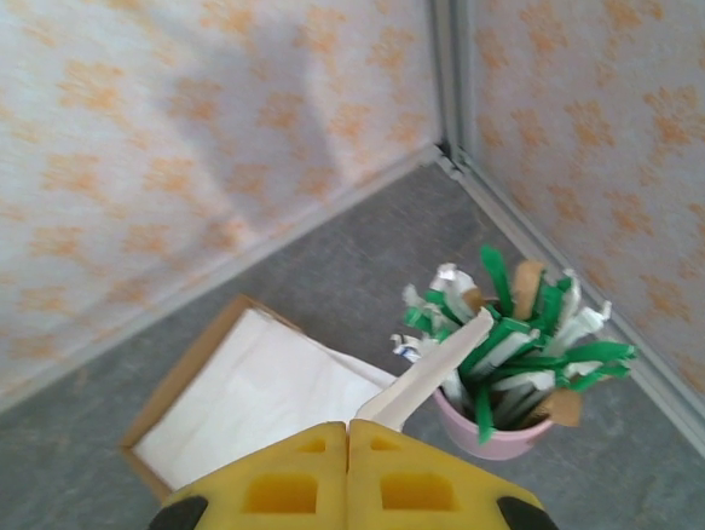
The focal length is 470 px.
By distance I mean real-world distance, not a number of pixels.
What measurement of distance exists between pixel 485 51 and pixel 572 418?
15.76 inches

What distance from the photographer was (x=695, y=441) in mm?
432

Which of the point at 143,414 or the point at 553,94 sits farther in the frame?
the point at 143,414

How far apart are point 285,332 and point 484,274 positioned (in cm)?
23.9

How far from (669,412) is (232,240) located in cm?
53.3

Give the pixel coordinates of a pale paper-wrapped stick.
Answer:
(425, 374)

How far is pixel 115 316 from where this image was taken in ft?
2.110

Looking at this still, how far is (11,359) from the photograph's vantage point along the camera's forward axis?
0.611 m

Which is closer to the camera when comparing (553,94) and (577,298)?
(577,298)

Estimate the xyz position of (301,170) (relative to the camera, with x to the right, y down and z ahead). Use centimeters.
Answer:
(-6.5, -12.2, 60.7)

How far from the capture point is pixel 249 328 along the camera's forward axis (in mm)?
559

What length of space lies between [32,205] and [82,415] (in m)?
0.276

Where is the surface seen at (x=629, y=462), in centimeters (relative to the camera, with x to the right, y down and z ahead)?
(25.6, 18.3, 43.4)

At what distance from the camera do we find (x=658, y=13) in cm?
30.6

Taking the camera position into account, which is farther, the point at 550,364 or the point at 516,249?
the point at 516,249

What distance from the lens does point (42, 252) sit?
516mm

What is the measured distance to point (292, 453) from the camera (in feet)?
0.249

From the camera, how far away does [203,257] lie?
0.637 metres
